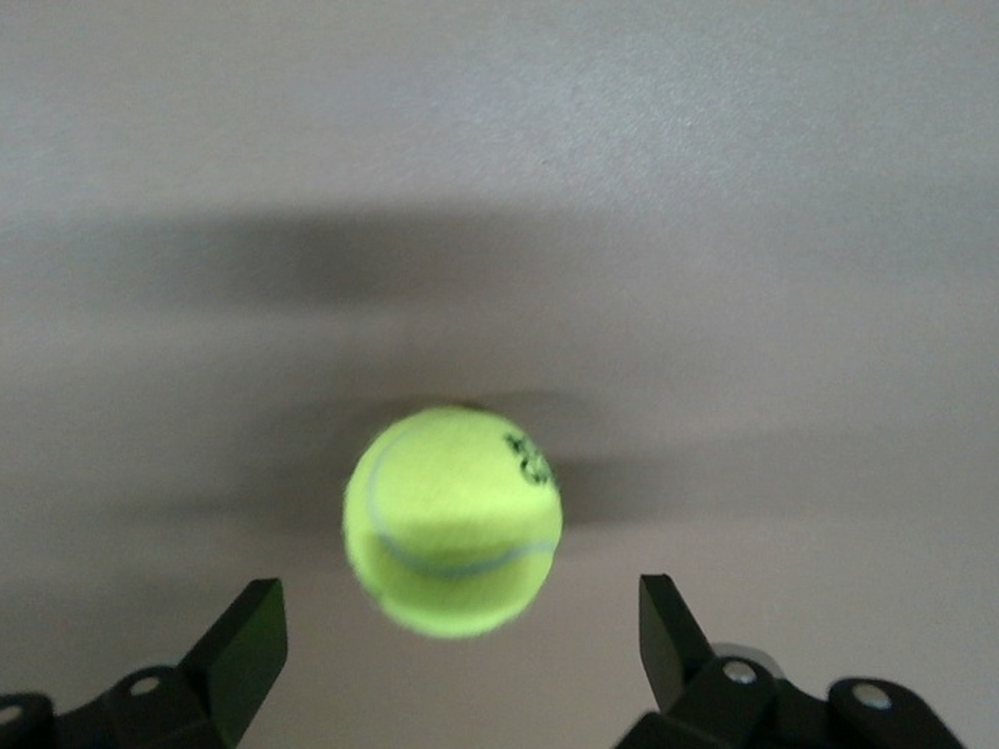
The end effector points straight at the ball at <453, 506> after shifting 0.3 centimetres left and 2.2 centimetres up.
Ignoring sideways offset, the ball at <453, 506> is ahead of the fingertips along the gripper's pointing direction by 1.2 centimetres.
